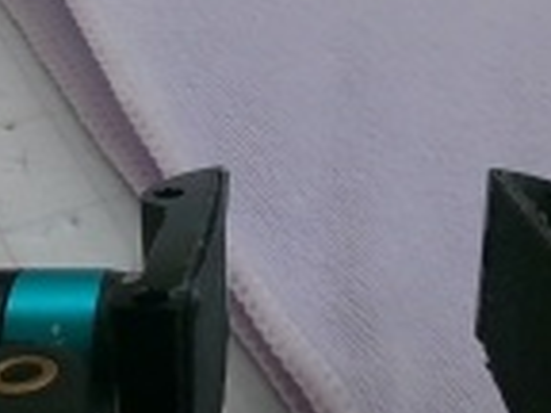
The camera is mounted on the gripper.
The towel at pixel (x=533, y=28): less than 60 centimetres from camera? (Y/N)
Y.

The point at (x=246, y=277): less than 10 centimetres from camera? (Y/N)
N.

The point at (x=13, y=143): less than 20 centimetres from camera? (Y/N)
Y.

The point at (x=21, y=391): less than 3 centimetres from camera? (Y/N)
N.

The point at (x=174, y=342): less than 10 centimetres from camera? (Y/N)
Y.

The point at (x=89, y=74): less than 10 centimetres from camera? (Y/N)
N.

